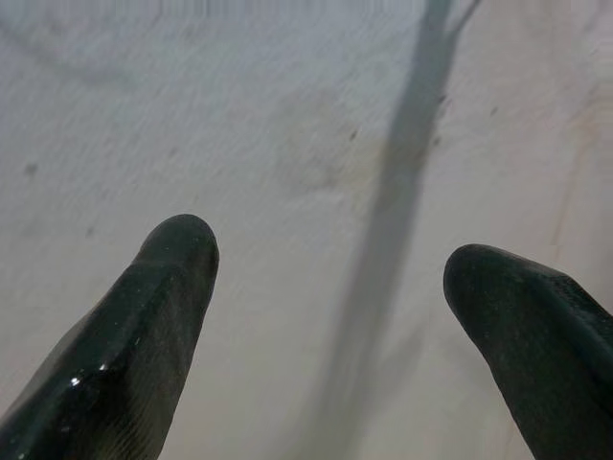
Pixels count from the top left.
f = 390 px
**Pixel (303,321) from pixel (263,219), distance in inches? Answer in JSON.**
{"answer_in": 3.0}

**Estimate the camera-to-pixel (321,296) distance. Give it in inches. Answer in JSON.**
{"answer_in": 9.9}

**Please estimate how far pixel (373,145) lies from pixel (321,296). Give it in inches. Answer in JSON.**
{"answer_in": 3.9}

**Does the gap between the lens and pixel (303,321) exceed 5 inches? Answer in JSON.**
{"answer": true}

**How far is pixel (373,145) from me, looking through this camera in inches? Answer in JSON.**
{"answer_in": 9.0}

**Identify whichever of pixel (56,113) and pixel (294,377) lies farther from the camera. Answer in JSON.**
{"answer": "pixel (294,377)"}

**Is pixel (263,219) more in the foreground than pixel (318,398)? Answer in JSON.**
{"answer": true}

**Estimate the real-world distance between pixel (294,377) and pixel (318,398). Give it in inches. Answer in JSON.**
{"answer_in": 1.6}

